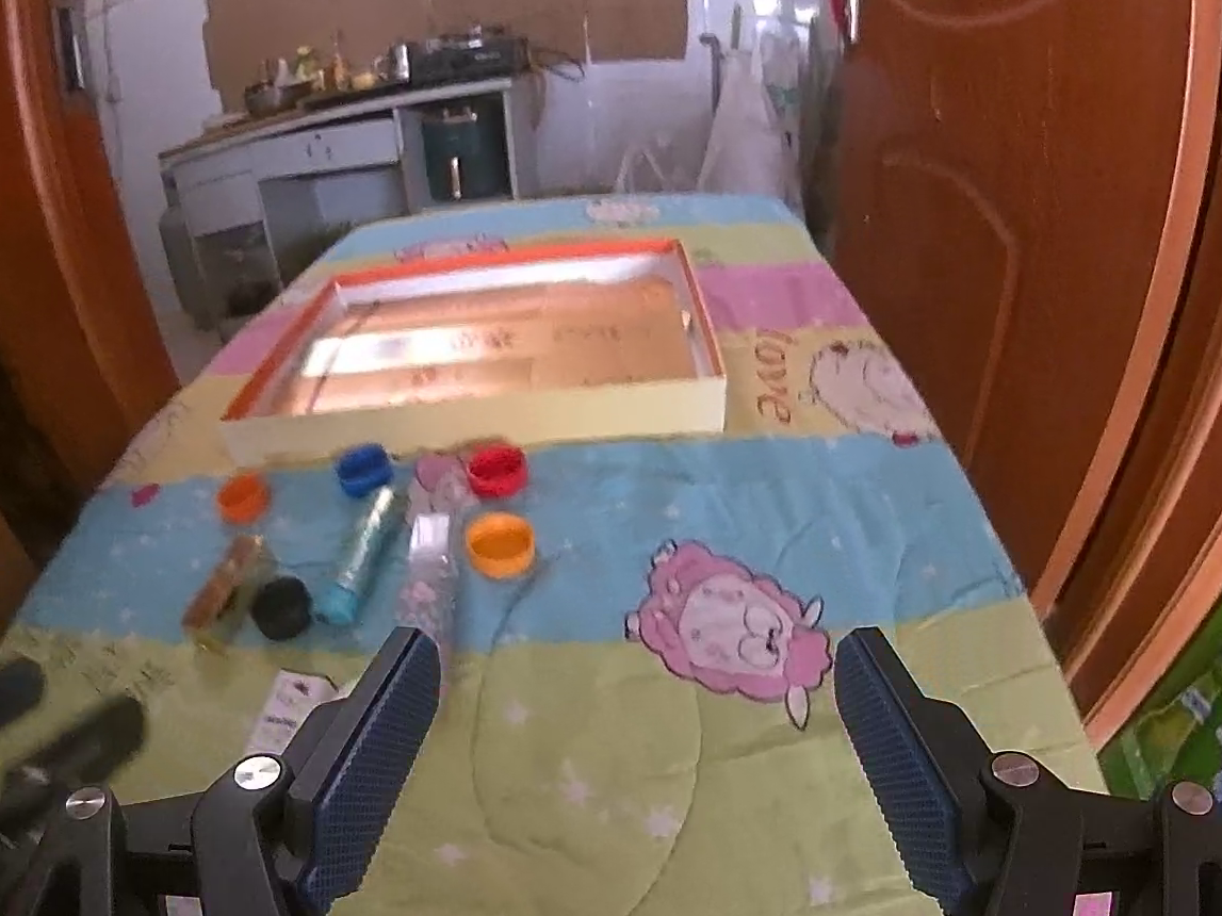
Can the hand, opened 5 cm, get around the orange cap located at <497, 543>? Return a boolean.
true
